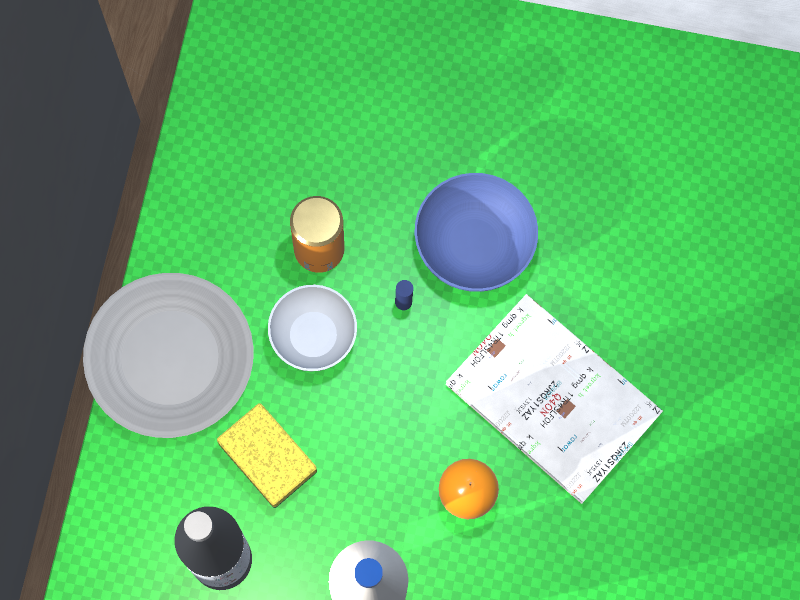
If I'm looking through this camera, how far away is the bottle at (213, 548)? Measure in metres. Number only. 1.88
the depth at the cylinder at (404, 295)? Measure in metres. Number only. 2.13
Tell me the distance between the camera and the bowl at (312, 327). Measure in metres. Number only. 2.18
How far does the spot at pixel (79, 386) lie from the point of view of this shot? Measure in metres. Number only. 3.00
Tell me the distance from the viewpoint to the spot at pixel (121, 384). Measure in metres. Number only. 2.15
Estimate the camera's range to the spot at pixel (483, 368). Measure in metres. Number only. 2.16
